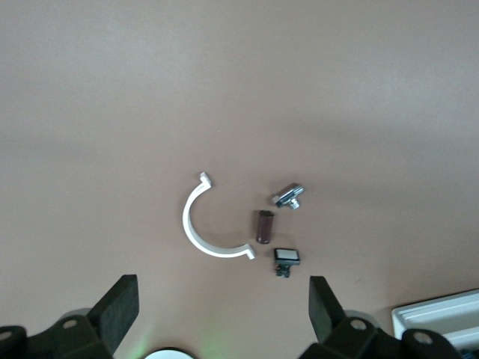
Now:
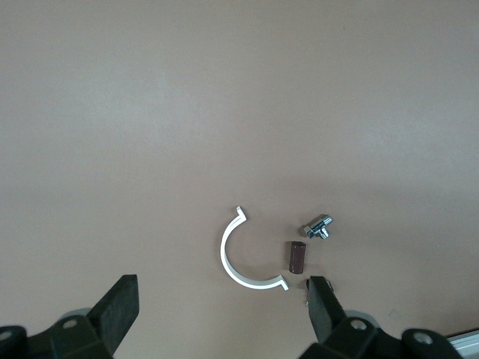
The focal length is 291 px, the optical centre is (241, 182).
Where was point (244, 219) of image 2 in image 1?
[208, 186]
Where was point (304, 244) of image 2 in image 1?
[272, 214]
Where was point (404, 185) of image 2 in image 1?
[385, 154]
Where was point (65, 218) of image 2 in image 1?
[11, 180]
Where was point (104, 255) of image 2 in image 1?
[59, 219]
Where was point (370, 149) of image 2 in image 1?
[352, 113]
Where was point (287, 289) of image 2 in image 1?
[253, 258]
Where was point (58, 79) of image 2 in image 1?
out of view
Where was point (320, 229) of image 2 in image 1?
[290, 200]
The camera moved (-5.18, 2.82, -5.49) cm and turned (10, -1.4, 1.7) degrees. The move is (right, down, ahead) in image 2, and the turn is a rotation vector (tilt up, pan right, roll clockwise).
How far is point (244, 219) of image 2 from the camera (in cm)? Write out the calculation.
Match in image 1: (208, 186)
Lens distortion: small
Without the rotation = (208, 186) rotated by (-10, 1.4, -1.7) degrees = (216, 238)
Disparity in x = 216 - 244 = -28 px
Pixels from centre = 216 - 241 = -25 px
Depth = (focal length * move right - pixels from centre * move ahead) / disparity = (291 * (-5.18) - (-25) * (-5.49)) / (-28) = (-1507.38 - 137.25) / (-28) = -1644.63 / (-28) = 58.7 cm
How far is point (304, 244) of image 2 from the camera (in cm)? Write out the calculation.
Match in image 1: (272, 214)
Lens distortion: small
Without the rotation = (272, 214) rotated by (-10, 1.4, -1.7) degrees = (282, 266)
Disparity in x = 282 - 304 = -22 px
Pixels from centre = 282 - 241 = 41 px
Depth = (focal length * move right - pixels from centre * move ahead) / disparity = (291 * (-5.18) - 41 * (-5.49)) / (-22) = (-1507.38 - (-225.09)) / (-22) = -1282.29 / (-22) = 58.3 cm
